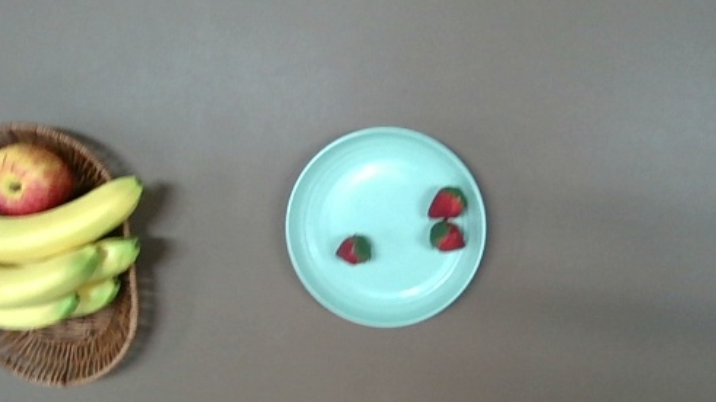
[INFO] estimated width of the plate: 7.9 inches
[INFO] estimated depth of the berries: 21.9 inches
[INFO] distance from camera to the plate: 23.3 inches
